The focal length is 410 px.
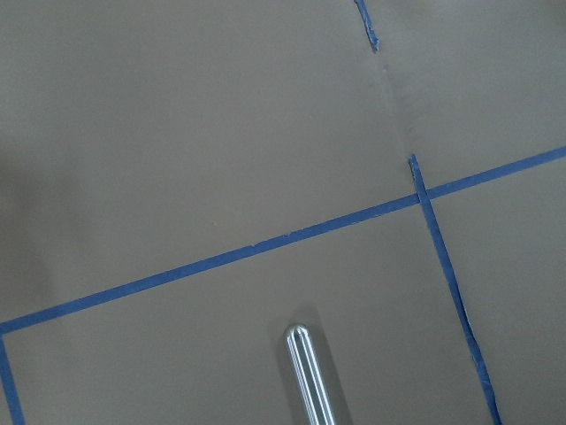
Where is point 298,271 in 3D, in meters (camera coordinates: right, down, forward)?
(0.014, 0.051, 0.374)

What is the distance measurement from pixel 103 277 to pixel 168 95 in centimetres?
17.4

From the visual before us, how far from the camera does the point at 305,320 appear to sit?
14.59 inches

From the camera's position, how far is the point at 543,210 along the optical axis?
394mm

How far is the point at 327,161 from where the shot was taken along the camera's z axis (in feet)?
1.262

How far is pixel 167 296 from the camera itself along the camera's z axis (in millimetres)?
364

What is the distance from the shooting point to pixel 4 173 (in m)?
0.364

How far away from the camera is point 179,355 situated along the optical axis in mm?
361

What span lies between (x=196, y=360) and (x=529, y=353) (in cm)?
30.5

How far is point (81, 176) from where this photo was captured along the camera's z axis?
36.8 cm

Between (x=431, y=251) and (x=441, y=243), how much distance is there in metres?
0.013

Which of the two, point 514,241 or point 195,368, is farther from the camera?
point 514,241

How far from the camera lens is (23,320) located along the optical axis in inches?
13.96

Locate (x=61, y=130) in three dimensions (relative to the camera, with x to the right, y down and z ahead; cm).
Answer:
(-20.0, -7.6, 37.1)

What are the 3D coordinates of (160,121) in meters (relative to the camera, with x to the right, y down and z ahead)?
(-0.113, -0.085, 0.377)

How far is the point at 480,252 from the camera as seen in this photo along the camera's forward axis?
387 millimetres

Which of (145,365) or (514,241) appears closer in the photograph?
(145,365)

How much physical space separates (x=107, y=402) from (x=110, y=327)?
2.51 inches

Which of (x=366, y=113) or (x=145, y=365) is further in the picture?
(x=366, y=113)

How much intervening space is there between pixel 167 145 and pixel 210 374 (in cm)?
20.7

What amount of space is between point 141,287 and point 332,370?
0.610 feet
